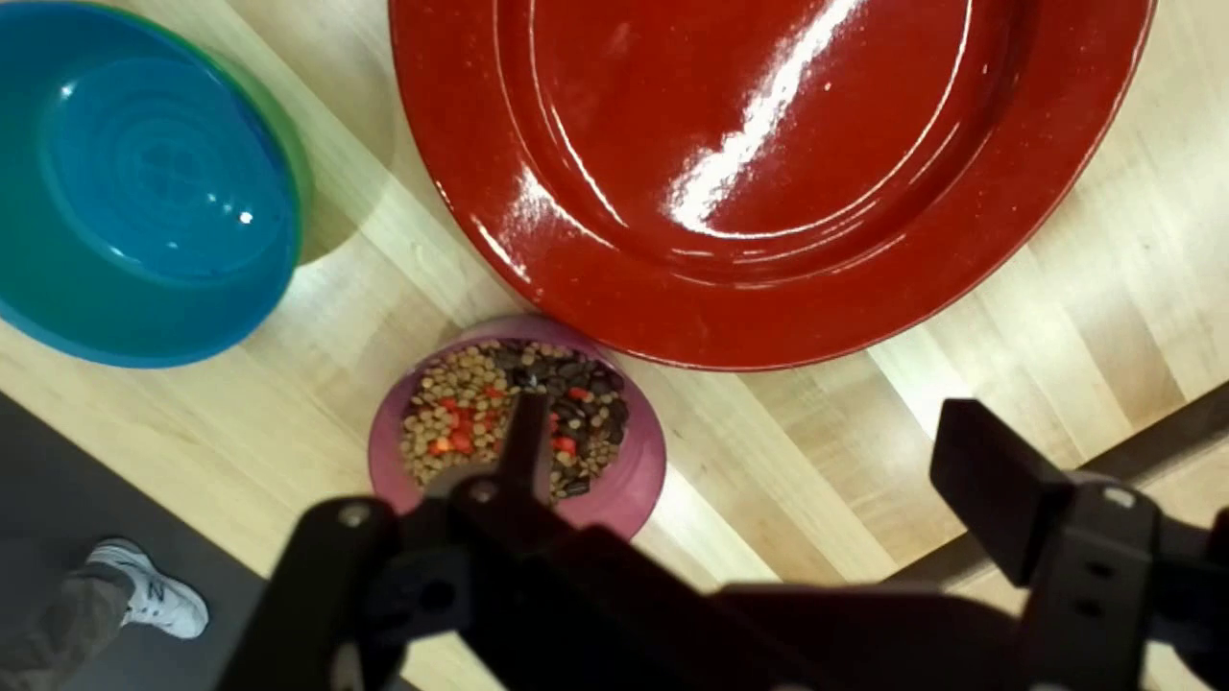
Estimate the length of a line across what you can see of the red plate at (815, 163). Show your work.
Physical span: about 23.0 cm
Edge pixels: (436, 186), (1072, 186)
Apparent span = 1072 - 436 = 636 px
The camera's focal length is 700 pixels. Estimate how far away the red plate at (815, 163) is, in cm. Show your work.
Depth = focal length * physical span / apparent span = 700 * 23.0 / 636 = 25.3 cm
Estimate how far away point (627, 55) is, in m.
0.256
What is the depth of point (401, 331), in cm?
29.9
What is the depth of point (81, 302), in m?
0.252
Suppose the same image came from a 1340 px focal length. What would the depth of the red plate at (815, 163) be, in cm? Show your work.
Depth = focal length * physical span / apparent span = 1340 * 23.0 / 636 = 48.5 cm
